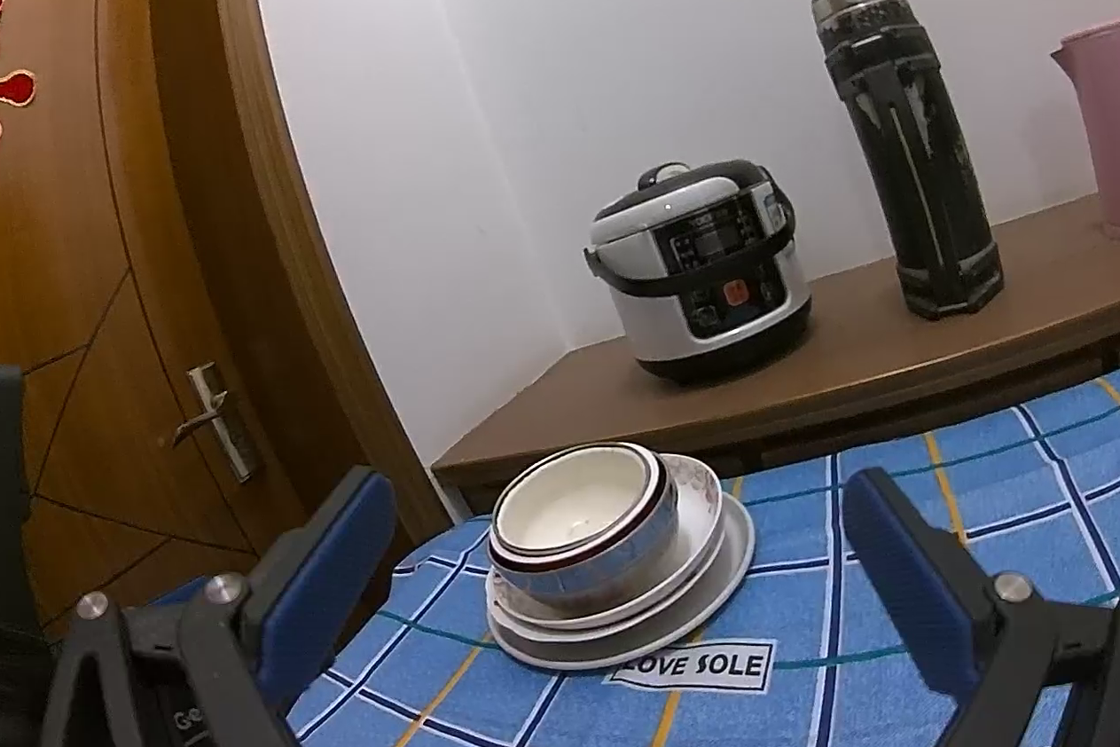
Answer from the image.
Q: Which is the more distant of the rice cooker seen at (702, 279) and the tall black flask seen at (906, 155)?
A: the rice cooker
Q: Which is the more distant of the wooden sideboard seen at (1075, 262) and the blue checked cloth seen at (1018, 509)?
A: the wooden sideboard
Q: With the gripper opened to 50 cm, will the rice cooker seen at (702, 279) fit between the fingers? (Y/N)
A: Y
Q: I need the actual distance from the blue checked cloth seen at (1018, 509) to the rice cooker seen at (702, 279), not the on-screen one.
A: 0.340 m
